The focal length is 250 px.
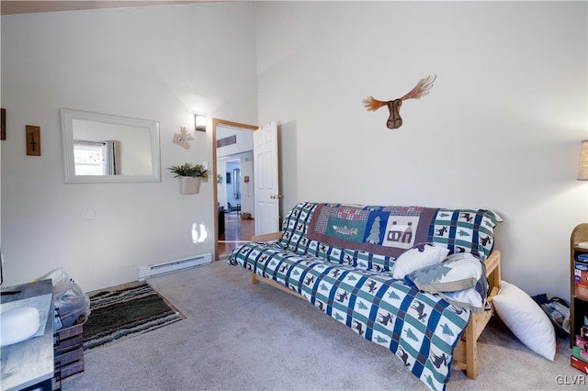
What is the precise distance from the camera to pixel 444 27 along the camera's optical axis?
7.21 ft

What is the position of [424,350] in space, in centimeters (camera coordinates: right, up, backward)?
(63, -74, -122)

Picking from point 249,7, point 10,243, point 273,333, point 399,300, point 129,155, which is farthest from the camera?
point 249,7

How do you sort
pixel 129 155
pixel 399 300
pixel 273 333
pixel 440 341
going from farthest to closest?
1. pixel 129 155
2. pixel 273 333
3. pixel 399 300
4. pixel 440 341

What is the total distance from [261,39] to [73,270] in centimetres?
385

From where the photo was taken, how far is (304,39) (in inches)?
131

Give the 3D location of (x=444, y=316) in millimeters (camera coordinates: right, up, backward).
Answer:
(722, -581, -1222)

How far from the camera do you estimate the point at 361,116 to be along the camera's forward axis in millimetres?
2812

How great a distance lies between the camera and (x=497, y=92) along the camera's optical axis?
1.98 m

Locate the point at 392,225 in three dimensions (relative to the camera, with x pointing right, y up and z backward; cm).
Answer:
(83, -25, -214)

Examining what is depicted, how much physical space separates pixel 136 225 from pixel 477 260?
3196 mm

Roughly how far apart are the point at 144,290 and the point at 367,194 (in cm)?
255

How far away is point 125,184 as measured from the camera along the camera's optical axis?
111 inches

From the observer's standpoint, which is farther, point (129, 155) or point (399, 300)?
point (129, 155)

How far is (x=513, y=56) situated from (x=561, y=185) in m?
1.01

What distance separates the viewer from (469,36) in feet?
6.82

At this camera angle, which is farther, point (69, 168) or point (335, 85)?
point (335, 85)

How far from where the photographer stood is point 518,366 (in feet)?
4.70

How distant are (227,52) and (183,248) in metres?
2.80

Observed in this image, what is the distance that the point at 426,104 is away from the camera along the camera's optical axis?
7.66 ft

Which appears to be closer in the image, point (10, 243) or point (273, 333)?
point (273, 333)

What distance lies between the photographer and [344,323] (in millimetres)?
1574

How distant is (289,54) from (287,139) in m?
1.15
